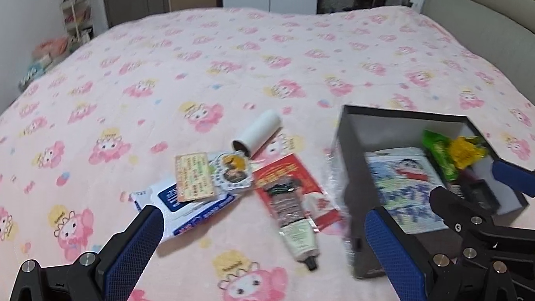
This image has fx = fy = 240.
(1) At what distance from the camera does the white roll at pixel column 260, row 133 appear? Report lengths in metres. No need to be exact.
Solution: The depth is 0.42 metres.
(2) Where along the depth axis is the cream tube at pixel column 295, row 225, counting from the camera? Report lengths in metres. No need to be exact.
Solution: 0.30 metres, roughly.
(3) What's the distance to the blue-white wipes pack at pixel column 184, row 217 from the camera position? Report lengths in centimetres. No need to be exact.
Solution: Its depth is about 30 centimetres.
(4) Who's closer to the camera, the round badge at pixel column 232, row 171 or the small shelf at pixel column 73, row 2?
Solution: The round badge is closer.
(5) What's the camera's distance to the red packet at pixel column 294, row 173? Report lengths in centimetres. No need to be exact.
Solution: 38 centimetres.
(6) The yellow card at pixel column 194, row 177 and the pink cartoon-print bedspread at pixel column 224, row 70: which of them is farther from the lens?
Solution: The pink cartoon-print bedspread is deeper.
